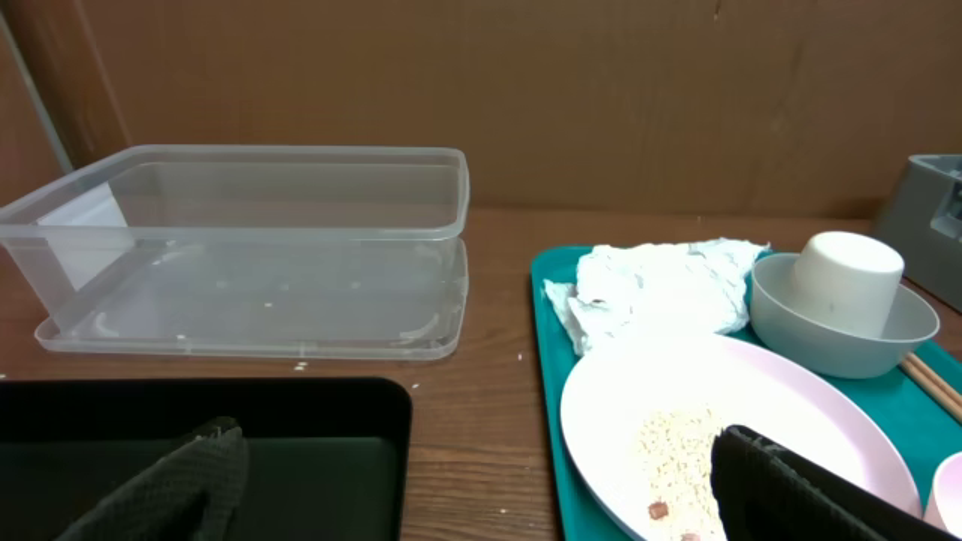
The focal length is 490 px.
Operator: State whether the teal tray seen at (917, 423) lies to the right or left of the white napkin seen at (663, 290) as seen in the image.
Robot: right
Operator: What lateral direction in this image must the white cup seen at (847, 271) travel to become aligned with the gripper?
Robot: left
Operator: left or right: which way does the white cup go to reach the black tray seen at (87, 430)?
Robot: left
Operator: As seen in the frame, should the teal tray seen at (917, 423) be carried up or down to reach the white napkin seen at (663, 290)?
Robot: up
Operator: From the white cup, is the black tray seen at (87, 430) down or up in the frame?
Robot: down
